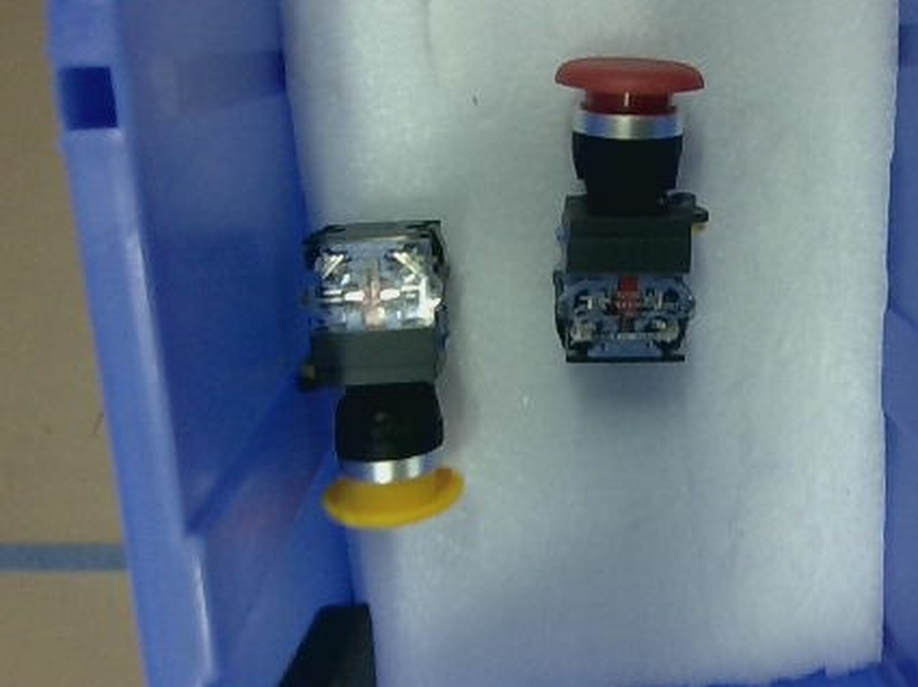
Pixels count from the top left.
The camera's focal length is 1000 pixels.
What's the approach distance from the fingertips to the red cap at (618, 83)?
95 millimetres from the fingertips.

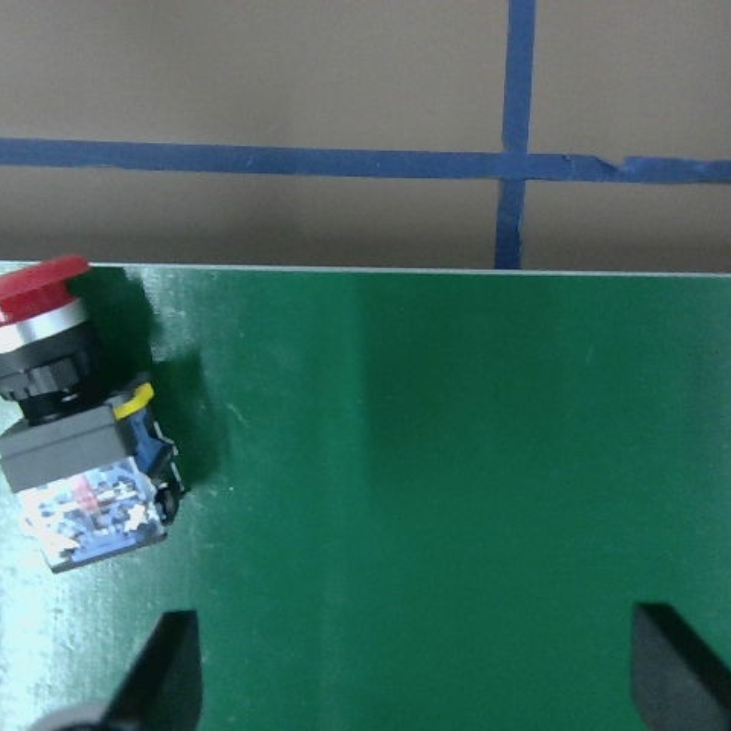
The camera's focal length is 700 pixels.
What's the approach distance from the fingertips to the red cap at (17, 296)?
29 millimetres from the fingertips.

